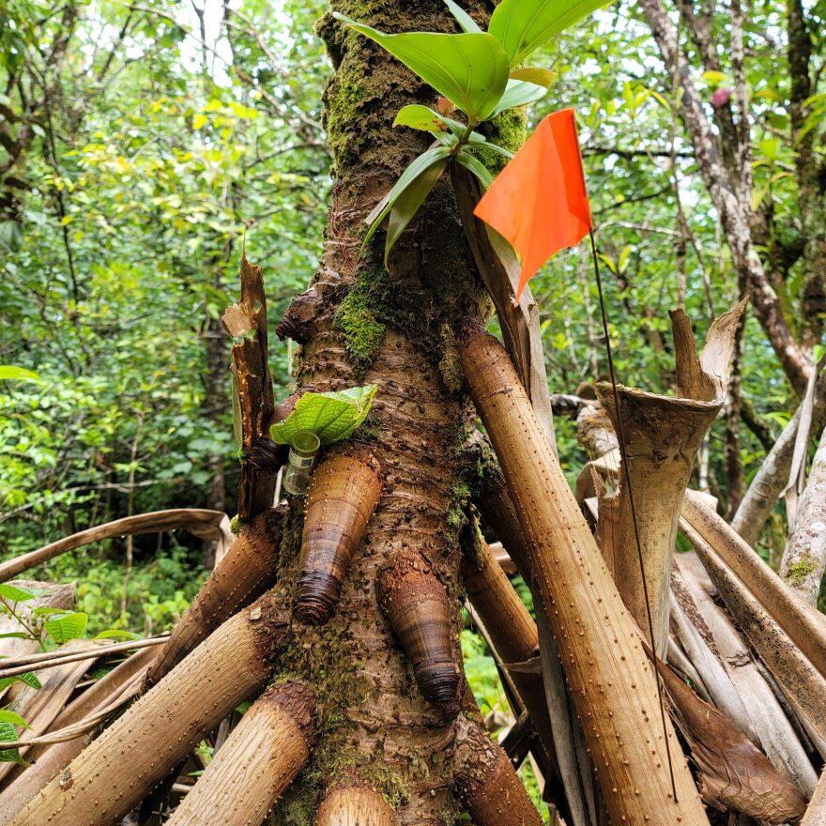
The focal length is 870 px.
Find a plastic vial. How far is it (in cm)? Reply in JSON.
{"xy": [300, 462], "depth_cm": 98.8}
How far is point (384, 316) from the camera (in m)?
1.062
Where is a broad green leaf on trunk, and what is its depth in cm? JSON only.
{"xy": [451, 65], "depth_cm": 86.5}
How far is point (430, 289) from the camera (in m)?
1.073
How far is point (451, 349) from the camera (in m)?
1.053
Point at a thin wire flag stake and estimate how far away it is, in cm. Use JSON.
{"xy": [543, 231], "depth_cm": 77.0}
